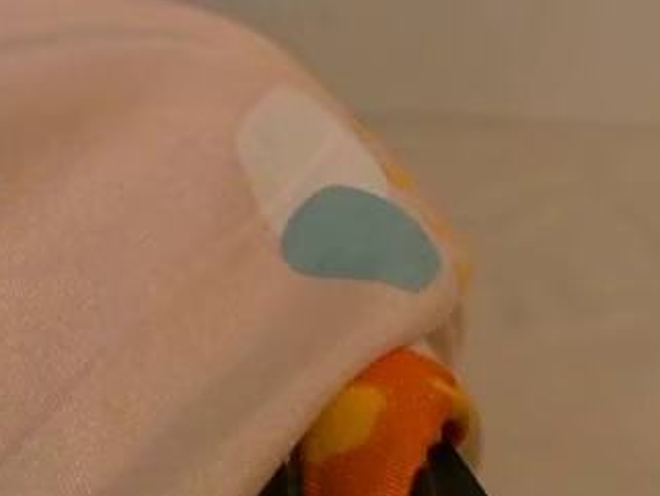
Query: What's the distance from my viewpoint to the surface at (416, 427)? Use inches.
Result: around 3.0 in
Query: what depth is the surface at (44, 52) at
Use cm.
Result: around 10.2 cm
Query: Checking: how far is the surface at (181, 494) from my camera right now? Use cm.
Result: around 6.7 cm
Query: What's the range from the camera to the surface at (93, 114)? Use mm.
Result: around 97 mm
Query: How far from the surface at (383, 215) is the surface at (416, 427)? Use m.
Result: around 0.030 m
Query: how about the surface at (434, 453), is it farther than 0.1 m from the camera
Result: nope
